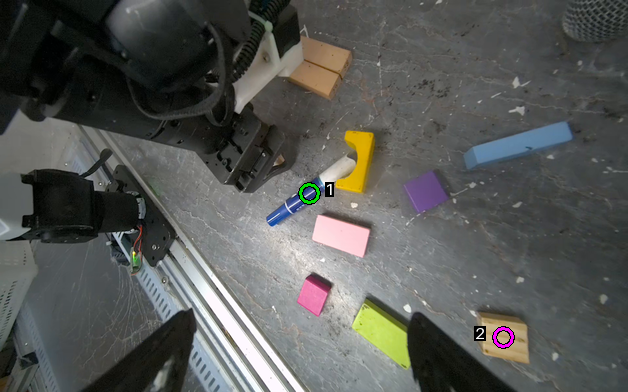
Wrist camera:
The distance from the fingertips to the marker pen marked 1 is 0.17m.
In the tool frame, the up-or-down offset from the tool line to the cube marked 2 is 0.09m down.
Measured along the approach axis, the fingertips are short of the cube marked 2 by 0.05m.
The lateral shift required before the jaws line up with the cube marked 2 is 0.17m to the right.
